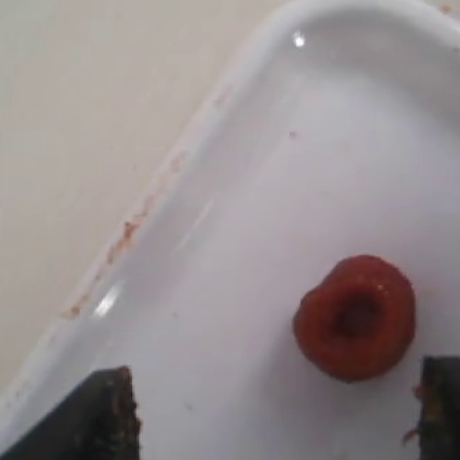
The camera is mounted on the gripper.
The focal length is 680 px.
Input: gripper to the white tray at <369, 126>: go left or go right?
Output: Right.
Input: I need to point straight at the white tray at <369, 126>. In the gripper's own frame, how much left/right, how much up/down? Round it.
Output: 0.02 metres right; 0.04 metres up.
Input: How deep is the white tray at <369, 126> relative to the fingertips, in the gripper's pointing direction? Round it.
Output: 0.07 metres.
